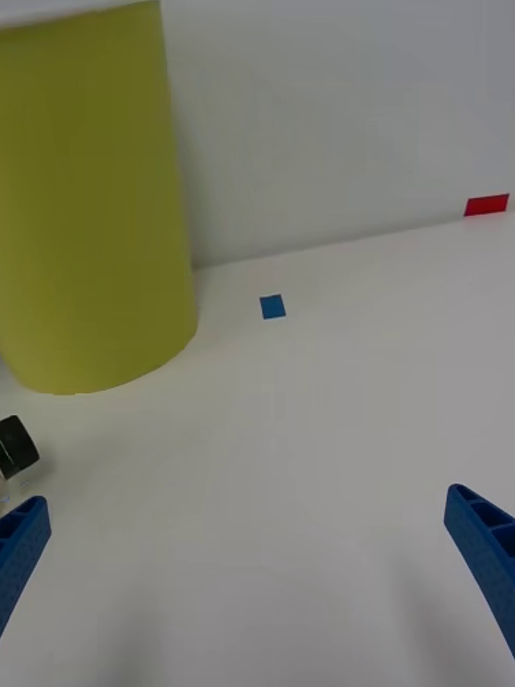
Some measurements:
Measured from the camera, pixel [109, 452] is 13 in away.
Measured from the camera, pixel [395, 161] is 20 in away.
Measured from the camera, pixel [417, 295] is 17 in away.
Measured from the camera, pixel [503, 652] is 8 in away.
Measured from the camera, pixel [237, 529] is 11 in away.
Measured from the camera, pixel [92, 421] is 14 in away.
